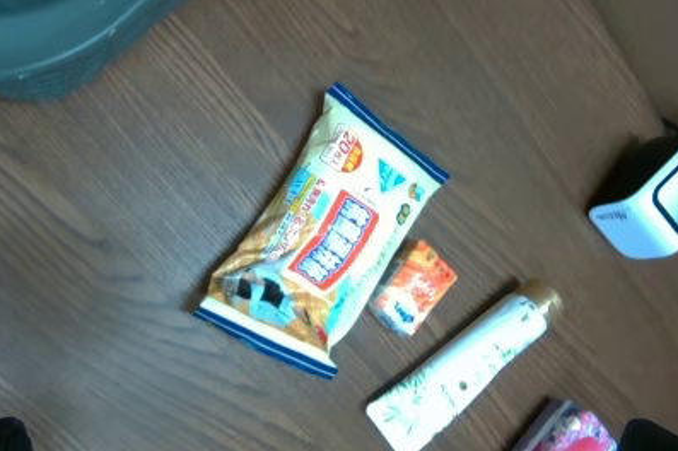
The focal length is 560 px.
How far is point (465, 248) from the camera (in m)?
0.548
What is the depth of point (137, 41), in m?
0.427
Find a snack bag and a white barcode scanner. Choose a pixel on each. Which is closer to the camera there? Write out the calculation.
Snack bag: at (294, 284), depth ~ 46.3 cm
White barcode scanner: at (673, 183), depth ~ 54.9 cm
Comparison: 46.3 < 54.9
Closer to the camera: snack bag
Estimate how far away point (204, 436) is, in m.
0.457
